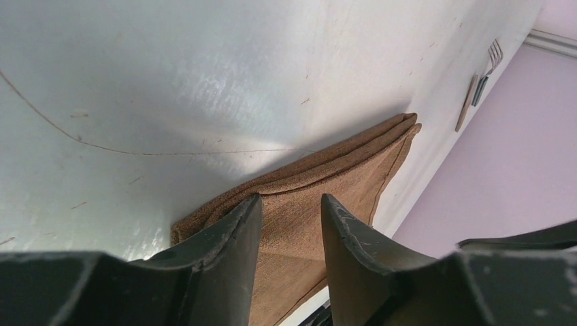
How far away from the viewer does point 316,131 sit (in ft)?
0.552

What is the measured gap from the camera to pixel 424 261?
0.069 metres

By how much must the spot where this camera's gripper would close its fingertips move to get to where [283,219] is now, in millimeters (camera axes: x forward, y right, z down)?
(30, -3, 16)

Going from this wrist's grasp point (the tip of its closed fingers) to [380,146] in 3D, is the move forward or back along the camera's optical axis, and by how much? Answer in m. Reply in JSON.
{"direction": "forward", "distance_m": 0.079}

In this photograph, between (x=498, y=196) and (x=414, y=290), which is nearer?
(x=414, y=290)

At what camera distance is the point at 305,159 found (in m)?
0.174

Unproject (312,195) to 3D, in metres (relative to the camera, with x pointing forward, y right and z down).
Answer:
(0.187, 0.014, 0.020)

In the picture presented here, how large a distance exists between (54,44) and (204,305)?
0.211 feet

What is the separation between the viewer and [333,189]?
0.676 ft

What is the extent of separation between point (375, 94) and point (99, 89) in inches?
6.80

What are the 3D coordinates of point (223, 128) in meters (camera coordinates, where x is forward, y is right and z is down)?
(0.113, -0.026, -0.014)

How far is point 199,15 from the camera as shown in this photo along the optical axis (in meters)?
0.082

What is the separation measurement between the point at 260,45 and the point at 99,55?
0.052 metres

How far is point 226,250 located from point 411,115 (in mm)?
236

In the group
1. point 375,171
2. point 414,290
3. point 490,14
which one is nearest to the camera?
point 414,290

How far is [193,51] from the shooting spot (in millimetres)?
86

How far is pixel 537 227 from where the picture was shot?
2.297ft

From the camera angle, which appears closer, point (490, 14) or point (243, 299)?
point (243, 299)

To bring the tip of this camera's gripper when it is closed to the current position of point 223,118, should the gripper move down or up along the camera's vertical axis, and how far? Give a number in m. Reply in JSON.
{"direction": "up", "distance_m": 0.035}

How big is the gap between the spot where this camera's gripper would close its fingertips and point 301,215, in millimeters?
47

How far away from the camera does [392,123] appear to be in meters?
0.249

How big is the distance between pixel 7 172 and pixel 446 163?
898 mm

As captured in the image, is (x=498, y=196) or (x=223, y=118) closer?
(x=223, y=118)

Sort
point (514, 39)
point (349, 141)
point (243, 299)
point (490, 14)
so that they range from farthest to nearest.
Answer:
point (514, 39) → point (490, 14) → point (349, 141) → point (243, 299)

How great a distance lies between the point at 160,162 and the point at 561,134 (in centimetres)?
89.9

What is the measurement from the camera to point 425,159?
1.760 feet

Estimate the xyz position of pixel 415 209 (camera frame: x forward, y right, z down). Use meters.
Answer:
(0.856, 0.368, 0.133)
